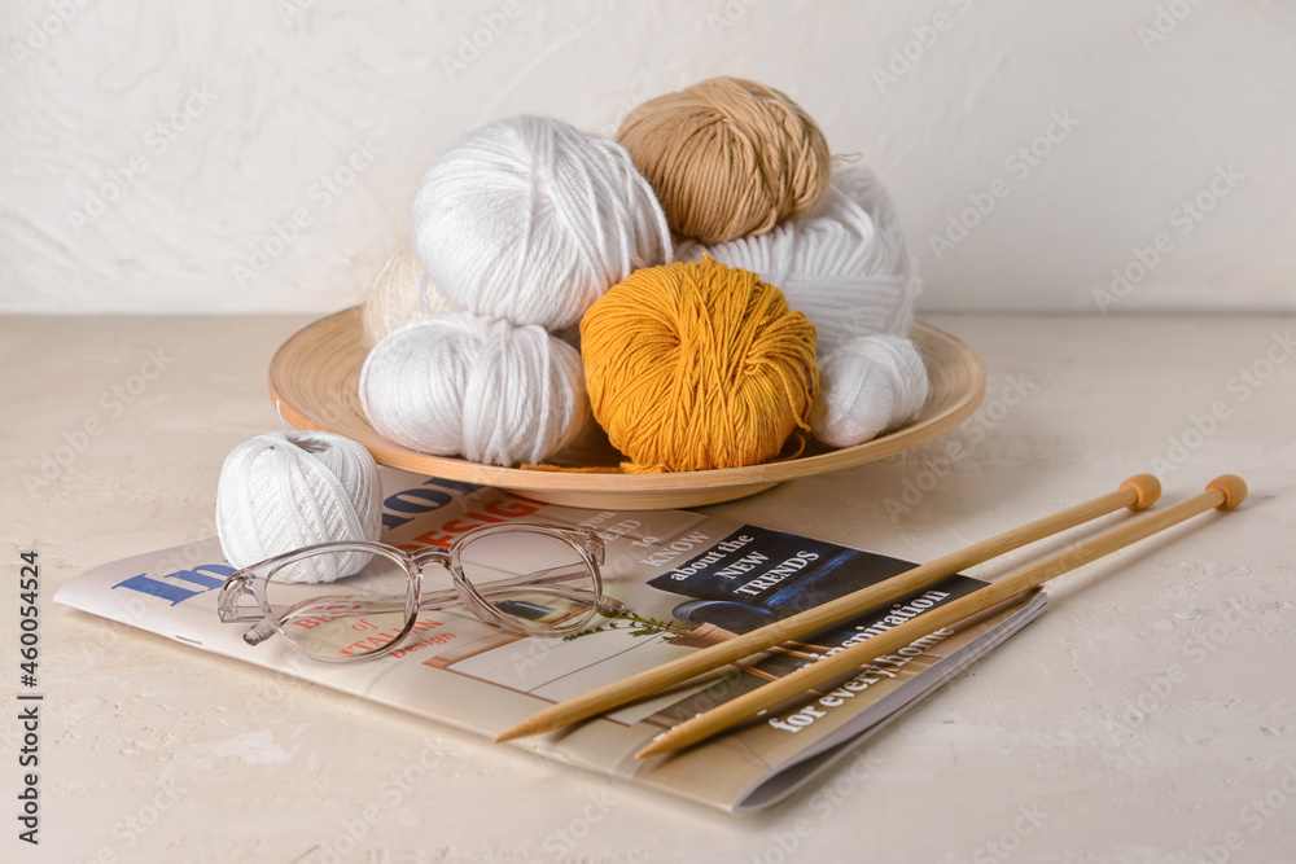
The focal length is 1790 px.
The object referred to as the wooden plate at pixel 337,407 is roughly 0.283 m long.
The wooden plate at pixel 337,407 and the magazine at pixel 661,623 differ in depth, and the closer of them is the magazine.
The maximum extent of the eyeglasses at pixel 405,590 is roughly 0.137 m.
